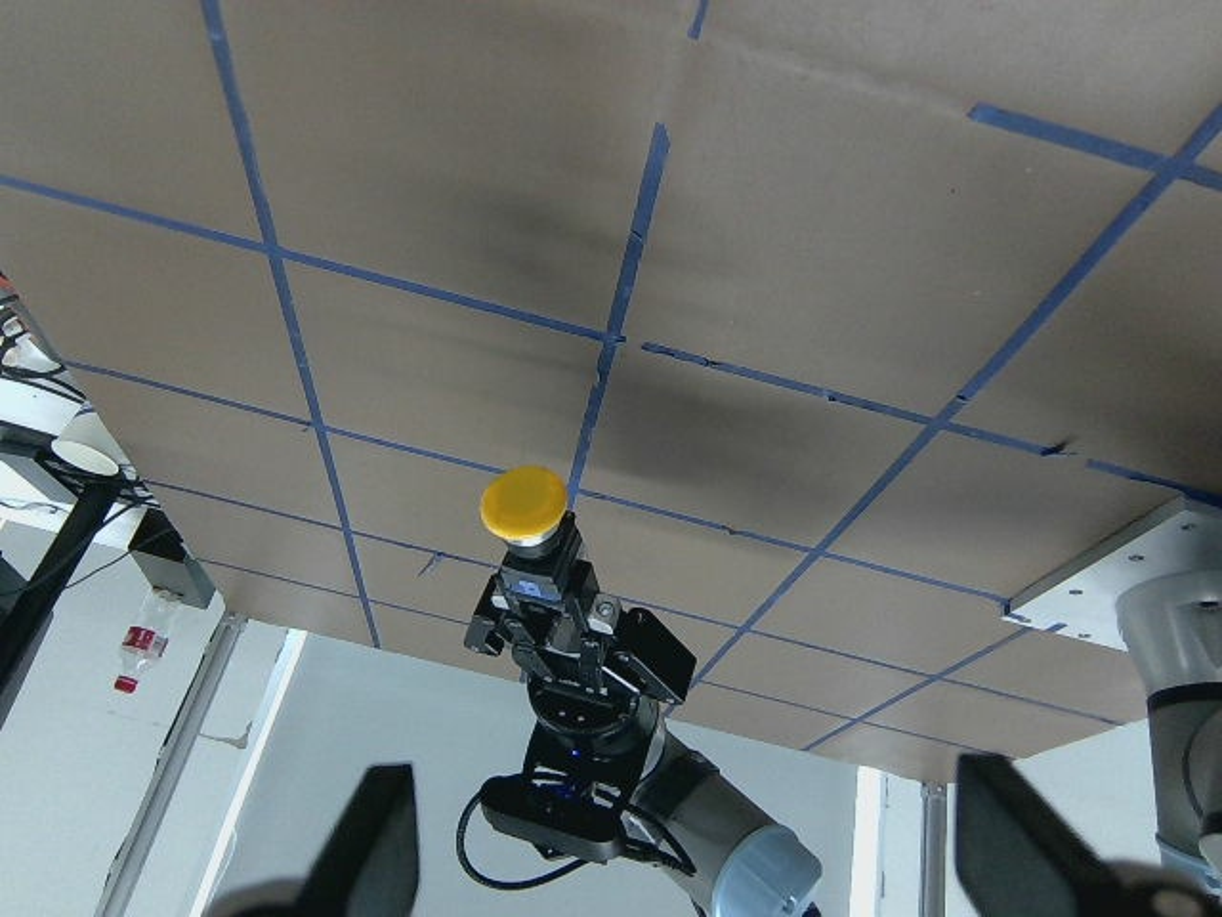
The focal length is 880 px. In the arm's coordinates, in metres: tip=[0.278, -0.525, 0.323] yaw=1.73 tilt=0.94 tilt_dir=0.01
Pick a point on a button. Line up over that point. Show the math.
Button: pixel (524, 503)
Spot straight below the gripper: above the picture
Offset right in the picture ≈ -0.087 m
Offset up in the picture ≈ -0.197 m
Picture right, in the arm's axes = (cos(yaw), sin(yaw)) = (cos(1.73), sin(1.73)) = (-0.159, 0.987)
Picture up, in the arm's axes = (-sin(yaw), cos(yaw)) = (-0.987, -0.159)
Move = offset right × picture right + offset up × picture up = -0.087 × (-0.159, 0.987) + (-0.197) × (-0.987, -0.159) = (0.208, -0.055) m
Goal = tip + move = (0.278, -0.525) + (0.208, -0.055) = (0.486, -0.580) m
Distance to move = √(0.208² + (-0.055)²) = 0.215 m
Already lined up (within 0.02 m)? 0.215 ≥ 0.02, so no
